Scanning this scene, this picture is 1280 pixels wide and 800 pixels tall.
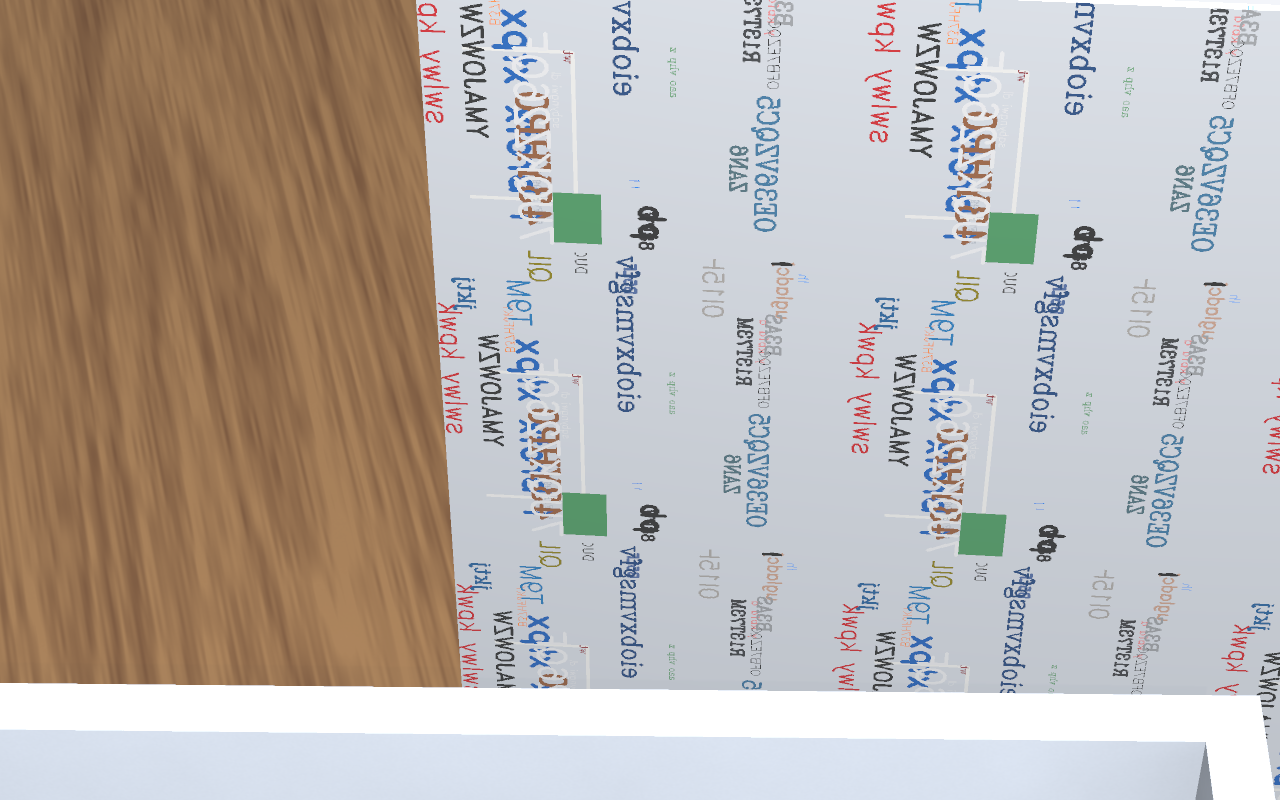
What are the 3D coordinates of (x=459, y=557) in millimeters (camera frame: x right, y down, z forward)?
(-40, 35, 741)

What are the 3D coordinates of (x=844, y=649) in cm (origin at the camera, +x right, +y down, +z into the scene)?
(4.7, 5.7, 75.3)

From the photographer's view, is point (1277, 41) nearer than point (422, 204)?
Yes

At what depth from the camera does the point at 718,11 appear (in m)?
0.63

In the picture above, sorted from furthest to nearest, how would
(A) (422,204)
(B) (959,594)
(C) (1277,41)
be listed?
1. (A) (422,204)
2. (B) (959,594)
3. (C) (1277,41)

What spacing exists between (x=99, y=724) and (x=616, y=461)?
12.6cm

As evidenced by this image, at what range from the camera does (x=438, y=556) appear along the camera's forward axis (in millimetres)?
932

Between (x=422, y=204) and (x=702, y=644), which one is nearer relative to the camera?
(x=702, y=644)

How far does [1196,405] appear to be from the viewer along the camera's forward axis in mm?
691

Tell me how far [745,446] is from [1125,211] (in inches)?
4.06

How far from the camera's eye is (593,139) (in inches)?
25.64

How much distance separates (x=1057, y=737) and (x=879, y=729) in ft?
0.12

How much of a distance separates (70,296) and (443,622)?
178 millimetres

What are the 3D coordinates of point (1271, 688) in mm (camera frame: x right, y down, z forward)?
(144, 66, 752)

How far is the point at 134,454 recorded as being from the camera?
0.96m

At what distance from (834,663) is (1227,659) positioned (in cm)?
8.9

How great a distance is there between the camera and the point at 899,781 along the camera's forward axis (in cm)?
67.5

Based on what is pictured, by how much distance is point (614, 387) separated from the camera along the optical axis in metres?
0.70

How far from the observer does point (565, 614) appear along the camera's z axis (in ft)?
2.47

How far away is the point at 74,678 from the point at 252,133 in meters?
0.23

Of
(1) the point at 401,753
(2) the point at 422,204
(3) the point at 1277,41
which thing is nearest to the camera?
(3) the point at 1277,41

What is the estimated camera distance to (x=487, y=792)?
0.68m

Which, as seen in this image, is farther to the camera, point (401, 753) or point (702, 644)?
point (702, 644)
